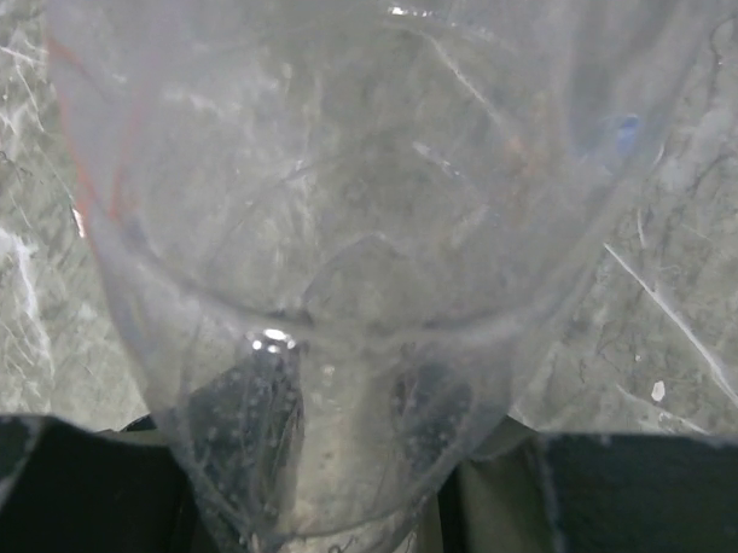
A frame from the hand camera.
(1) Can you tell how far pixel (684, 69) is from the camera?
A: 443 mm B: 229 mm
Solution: B
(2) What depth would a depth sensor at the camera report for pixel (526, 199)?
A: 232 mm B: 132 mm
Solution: A
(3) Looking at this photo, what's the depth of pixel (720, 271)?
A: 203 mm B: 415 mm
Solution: A
